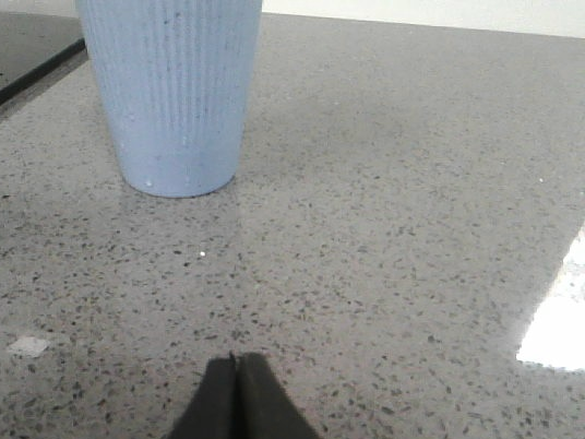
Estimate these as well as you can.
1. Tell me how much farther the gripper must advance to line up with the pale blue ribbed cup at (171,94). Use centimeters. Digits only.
11.9
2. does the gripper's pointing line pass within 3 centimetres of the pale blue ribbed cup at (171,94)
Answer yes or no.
no
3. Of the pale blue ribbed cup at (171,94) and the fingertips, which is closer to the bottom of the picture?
the fingertips
